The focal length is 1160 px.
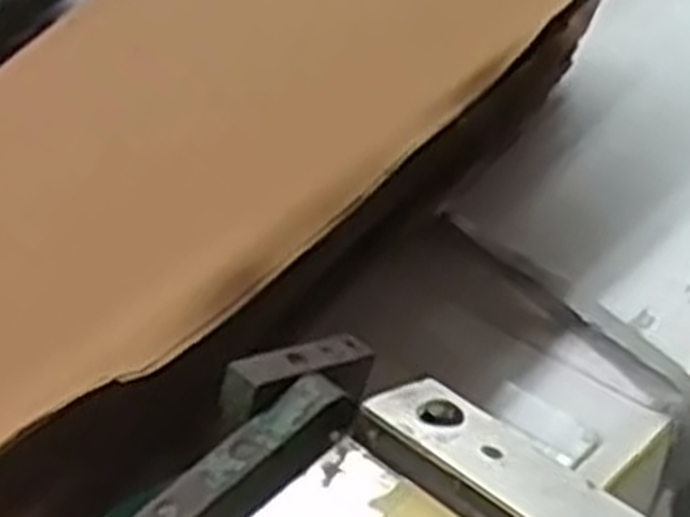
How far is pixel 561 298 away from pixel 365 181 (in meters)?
0.138

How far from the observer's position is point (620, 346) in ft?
1.792

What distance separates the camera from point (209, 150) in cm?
48.9

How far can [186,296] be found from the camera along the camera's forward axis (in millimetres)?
436

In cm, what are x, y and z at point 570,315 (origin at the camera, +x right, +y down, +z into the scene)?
(10.7, 2.7, 56.6)

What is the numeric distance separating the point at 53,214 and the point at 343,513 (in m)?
0.187

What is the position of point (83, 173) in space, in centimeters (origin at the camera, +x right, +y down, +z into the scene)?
(-10.9, -3.6, 47.9)

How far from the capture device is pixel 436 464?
366 millimetres

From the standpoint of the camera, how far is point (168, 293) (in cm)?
44.0

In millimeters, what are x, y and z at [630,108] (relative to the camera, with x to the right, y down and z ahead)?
(160, -85, 683)

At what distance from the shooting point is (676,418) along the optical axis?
0.517 metres

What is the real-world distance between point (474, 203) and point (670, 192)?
0.332 feet

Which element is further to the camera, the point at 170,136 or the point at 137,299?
the point at 170,136

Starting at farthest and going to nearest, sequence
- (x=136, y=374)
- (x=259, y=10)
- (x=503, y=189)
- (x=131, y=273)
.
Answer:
(x=503, y=189), (x=259, y=10), (x=131, y=273), (x=136, y=374)

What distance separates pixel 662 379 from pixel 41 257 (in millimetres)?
277

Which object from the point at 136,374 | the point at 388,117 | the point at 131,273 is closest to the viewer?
the point at 136,374

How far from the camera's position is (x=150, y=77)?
51.6 cm

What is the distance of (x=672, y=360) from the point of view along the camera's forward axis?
1.775 ft

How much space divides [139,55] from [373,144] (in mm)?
119

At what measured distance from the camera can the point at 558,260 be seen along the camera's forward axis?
23.39 inches

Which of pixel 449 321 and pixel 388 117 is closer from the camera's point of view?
pixel 388 117

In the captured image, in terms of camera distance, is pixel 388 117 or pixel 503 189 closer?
pixel 388 117

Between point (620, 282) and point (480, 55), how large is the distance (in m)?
0.138
